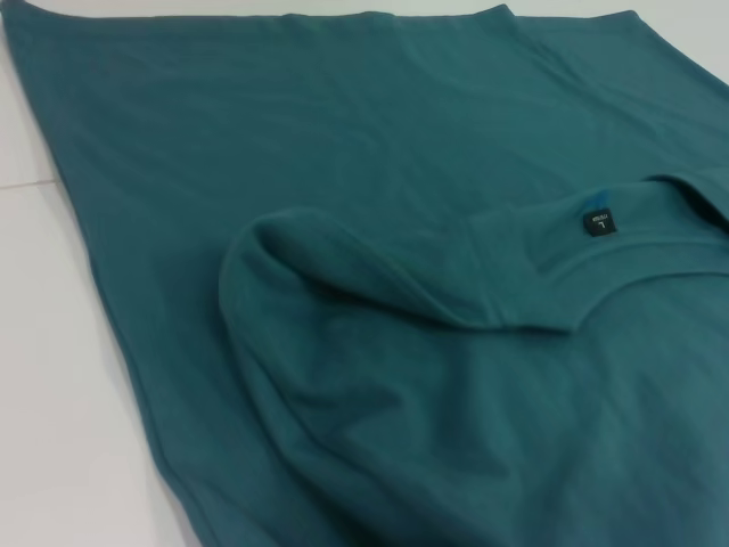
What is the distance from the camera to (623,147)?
518 mm

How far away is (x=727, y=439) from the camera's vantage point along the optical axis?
32.7 centimetres

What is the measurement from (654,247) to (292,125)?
23.8 cm

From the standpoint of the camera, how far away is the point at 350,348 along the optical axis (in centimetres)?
32.9

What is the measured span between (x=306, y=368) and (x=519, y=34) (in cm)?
42.9

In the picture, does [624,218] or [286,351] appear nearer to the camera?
[286,351]

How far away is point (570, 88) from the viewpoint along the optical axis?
0.567 meters

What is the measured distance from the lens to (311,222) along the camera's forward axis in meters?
0.347

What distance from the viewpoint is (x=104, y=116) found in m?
0.404

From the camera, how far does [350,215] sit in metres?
0.398

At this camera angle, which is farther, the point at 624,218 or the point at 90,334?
the point at 624,218

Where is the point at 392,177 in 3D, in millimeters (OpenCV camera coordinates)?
(22, -63, 433)

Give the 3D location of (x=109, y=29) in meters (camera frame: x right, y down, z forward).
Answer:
(-0.165, -0.166, 0.467)

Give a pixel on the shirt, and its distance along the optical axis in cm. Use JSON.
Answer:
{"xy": [398, 227], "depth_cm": 39.9}

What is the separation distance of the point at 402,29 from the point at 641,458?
0.389 m

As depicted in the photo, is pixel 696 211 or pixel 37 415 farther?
pixel 696 211

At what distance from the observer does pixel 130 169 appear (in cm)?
38.1

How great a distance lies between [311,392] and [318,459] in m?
0.030

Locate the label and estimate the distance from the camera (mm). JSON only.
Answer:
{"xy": [599, 220], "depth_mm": 423}
